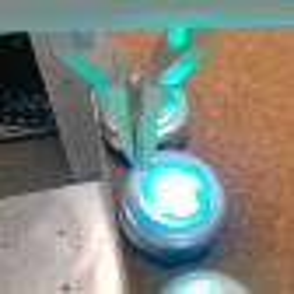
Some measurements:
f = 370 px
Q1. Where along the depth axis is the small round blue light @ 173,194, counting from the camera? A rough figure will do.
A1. Approximately 22 centimetres.

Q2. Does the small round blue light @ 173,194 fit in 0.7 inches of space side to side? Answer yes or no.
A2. No.

